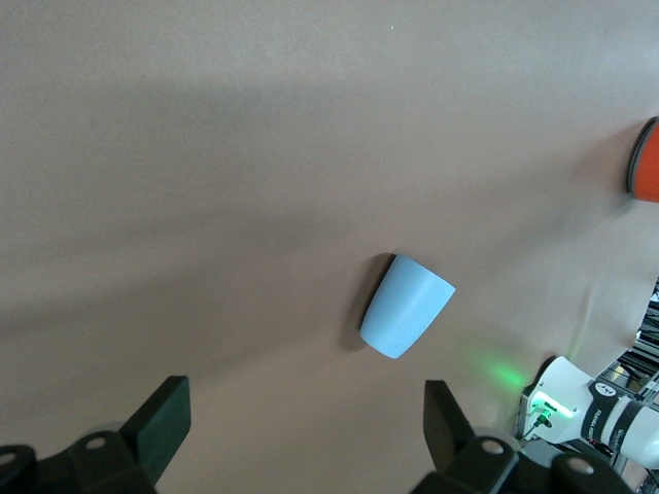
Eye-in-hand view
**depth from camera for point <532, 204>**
Somewhere near 66.1 cm.

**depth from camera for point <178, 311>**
Somewhere near 34.3 cm.

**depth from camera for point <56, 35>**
Somewhere near 24.2 cm.

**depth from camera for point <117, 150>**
Somewhere near 28.0 cm.

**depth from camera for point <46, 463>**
Somewhere near 10.7 cm.

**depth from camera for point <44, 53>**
Somewhere near 24.1 cm.

